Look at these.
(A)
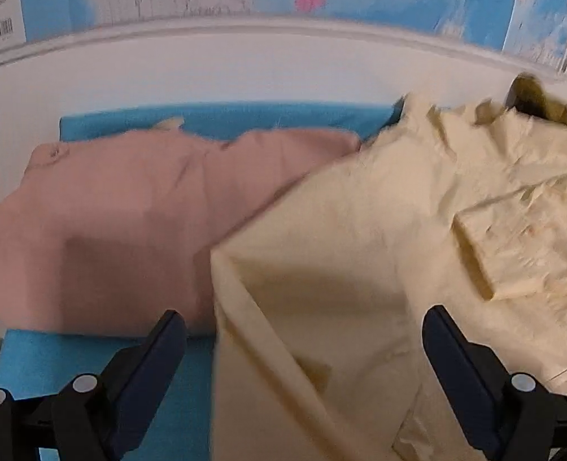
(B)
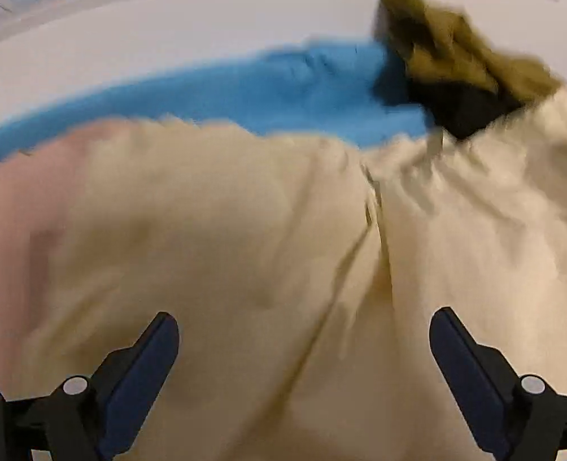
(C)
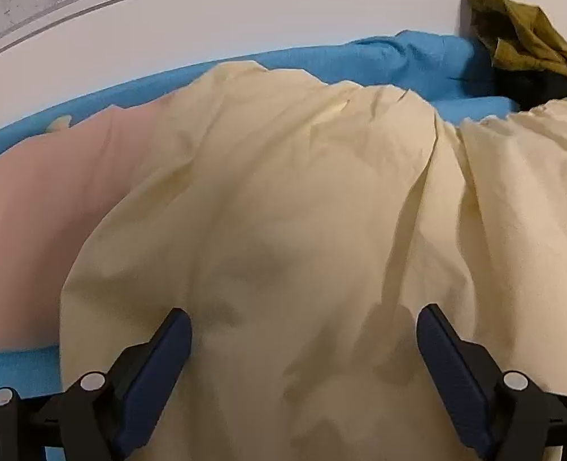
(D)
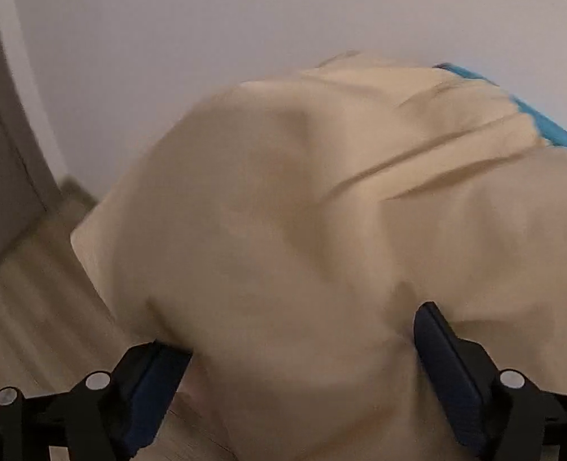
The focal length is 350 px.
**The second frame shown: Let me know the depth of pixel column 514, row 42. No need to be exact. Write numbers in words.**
Sixteen inches

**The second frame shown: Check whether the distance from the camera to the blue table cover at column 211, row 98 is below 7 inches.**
No

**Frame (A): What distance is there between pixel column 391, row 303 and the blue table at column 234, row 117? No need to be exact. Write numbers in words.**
Twelve inches

